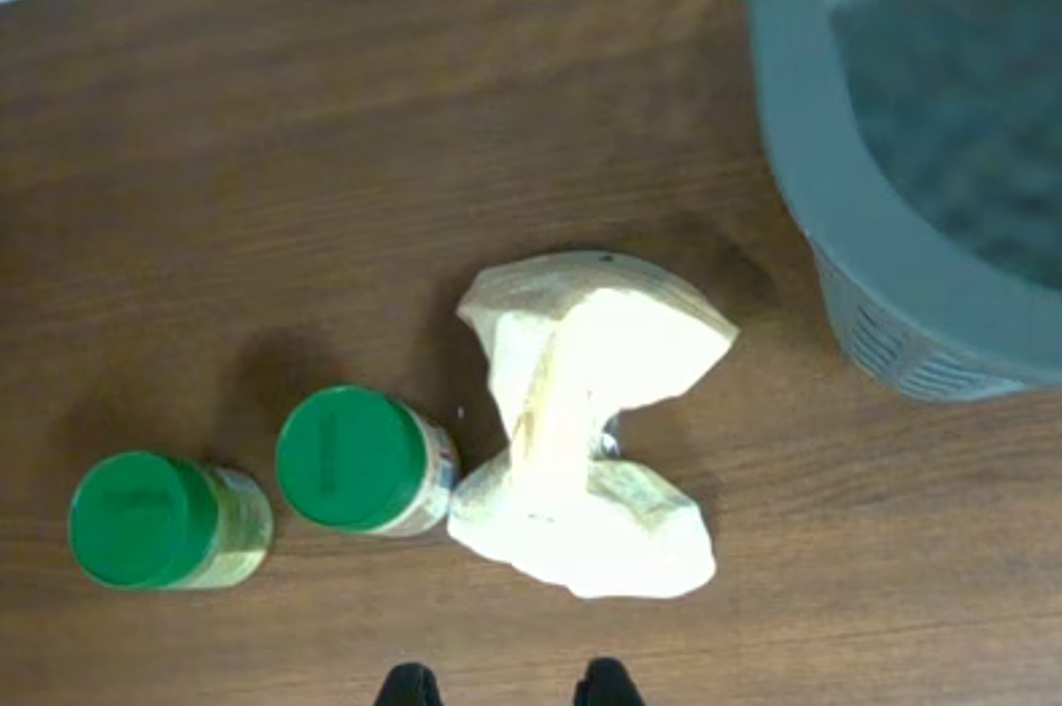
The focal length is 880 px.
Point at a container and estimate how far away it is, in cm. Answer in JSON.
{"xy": [168, 513], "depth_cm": 41.1}
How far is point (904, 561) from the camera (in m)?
0.42
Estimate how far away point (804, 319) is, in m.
0.45
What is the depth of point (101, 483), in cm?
41.9
